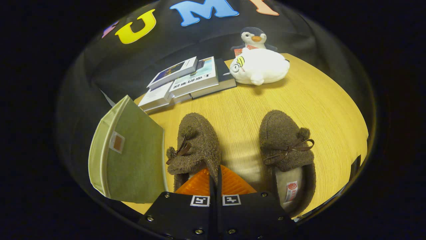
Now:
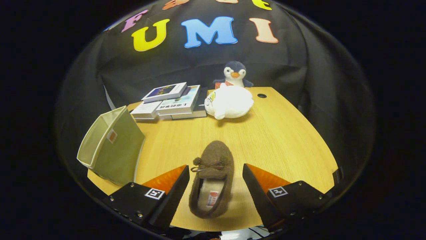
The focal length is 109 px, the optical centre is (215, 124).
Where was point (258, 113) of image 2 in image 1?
[292, 76]
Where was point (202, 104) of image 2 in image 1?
[227, 73]
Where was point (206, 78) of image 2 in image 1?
[217, 51]
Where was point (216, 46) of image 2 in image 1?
[217, 20]
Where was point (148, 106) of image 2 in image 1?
[158, 91]
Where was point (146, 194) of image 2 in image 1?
on the gripper
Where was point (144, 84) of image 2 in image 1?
[145, 73]
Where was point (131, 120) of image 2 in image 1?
[139, 112]
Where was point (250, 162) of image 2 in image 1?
[312, 133]
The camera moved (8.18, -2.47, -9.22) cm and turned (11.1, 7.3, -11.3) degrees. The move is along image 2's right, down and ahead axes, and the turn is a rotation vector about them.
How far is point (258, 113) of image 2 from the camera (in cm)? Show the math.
Match in image 1: (292, 76)
Lens distortion: too large to triangulate
Depth by eye ≈ 44.4 cm
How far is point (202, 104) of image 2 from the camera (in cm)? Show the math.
Match in image 1: (227, 73)
Lens distortion: too large to triangulate
Depth by eye ≈ 47.0 cm
